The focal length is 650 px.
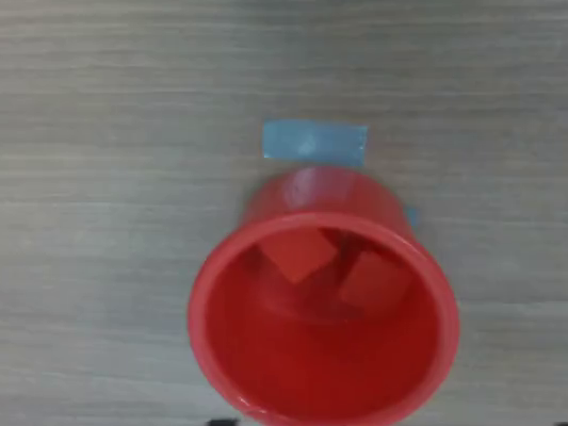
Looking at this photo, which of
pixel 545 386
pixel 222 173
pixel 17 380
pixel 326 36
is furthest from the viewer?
pixel 17 380

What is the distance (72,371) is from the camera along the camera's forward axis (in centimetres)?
34.0

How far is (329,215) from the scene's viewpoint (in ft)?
0.693

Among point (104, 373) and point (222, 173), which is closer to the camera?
point (222, 173)

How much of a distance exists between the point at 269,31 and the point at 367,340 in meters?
0.136

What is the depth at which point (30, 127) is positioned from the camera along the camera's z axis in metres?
0.286

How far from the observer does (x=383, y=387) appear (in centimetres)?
25.2

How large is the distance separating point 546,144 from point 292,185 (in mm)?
107

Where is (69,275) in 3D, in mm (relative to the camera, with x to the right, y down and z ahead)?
(-105, 31, 316)

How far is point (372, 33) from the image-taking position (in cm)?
26.0

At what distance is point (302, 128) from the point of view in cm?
27.7

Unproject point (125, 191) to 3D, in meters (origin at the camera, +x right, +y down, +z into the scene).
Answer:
(-0.072, -0.010, 0.295)

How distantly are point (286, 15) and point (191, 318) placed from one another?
0.407 feet

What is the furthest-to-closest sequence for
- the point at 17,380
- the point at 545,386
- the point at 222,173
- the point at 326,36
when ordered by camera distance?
the point at 17,380 > the point at 545,386 > the point at 222,173 > the point at 326,36

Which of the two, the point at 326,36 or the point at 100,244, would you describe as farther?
the point at 100,244

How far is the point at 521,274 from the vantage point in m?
0.298

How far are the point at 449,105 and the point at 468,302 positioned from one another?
0.095 m

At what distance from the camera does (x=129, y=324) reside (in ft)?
1.067

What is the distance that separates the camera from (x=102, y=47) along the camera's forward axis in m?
0.270

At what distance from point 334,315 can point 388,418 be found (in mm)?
69

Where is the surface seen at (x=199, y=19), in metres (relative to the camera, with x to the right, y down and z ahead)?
(-0.034, -0.078, 0.262)

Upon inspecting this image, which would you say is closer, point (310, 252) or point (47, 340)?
point (310, 252)

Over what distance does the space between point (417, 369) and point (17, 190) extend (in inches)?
7.62
